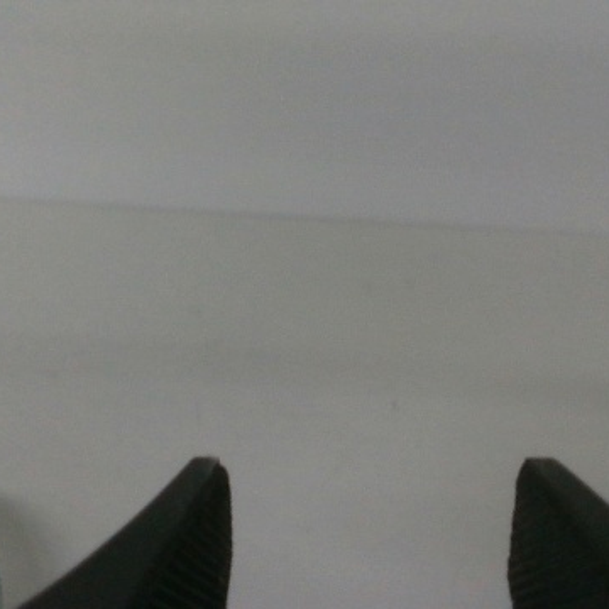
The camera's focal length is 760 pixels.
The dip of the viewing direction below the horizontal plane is 40°.
